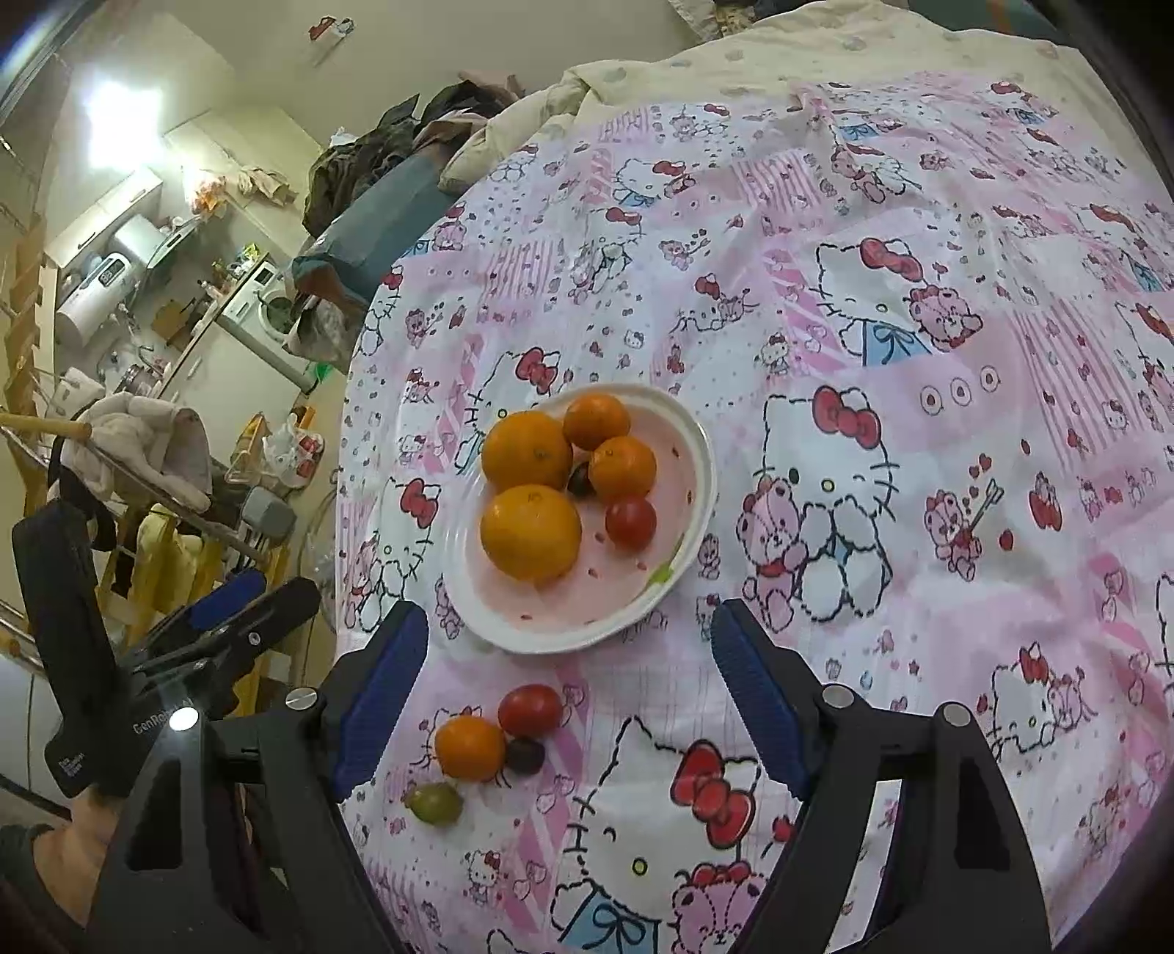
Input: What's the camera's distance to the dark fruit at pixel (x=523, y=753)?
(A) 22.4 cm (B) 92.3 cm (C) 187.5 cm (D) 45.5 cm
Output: A
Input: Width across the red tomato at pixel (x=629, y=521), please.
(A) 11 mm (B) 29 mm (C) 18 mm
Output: B
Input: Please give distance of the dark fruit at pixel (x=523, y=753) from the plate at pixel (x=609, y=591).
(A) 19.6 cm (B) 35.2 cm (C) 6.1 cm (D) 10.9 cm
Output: D
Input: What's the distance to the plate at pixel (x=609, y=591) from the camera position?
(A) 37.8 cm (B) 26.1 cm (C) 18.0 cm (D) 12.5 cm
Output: B
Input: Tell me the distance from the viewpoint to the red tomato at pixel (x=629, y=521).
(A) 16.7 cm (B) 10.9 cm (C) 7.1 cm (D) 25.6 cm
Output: D
